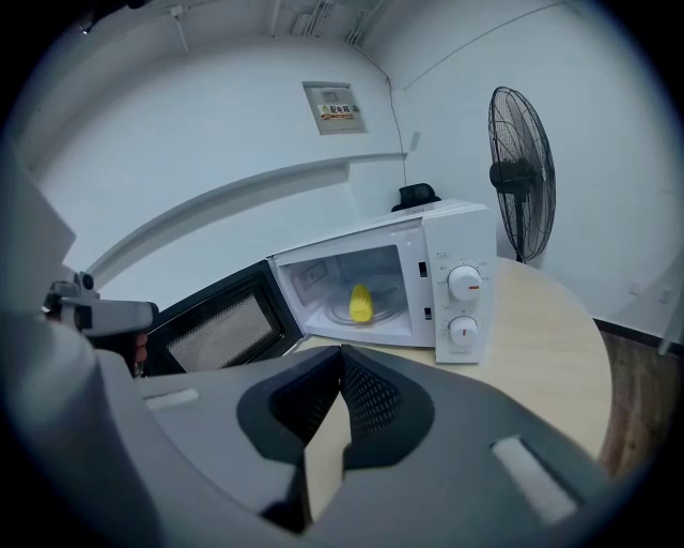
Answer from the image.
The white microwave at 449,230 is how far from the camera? Its depth is about 16 cm.
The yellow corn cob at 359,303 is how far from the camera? Its depth is about 34 cm.
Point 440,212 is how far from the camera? Its depth is about 17 cm.
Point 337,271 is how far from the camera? Its depth is about 61 cm.
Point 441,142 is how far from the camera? Its depth is about 102 cm.
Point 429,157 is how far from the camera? Its depth is about 117 cm.
